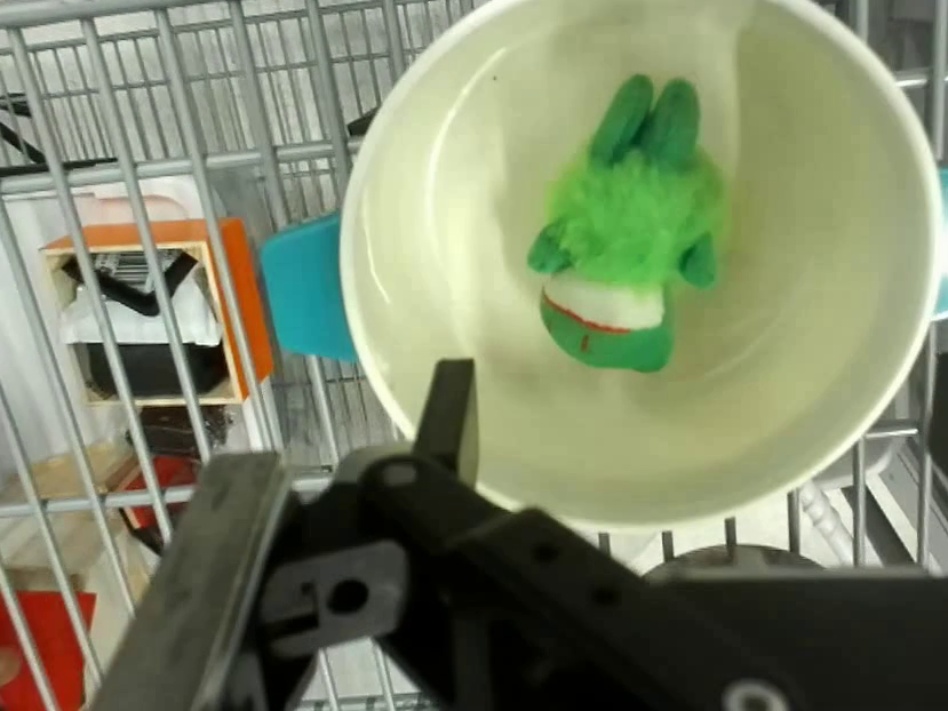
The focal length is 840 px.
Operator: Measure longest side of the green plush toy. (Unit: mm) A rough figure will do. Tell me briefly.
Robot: Looks like 65 mm.
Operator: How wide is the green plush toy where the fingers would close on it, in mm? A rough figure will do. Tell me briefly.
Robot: About 44 mm.
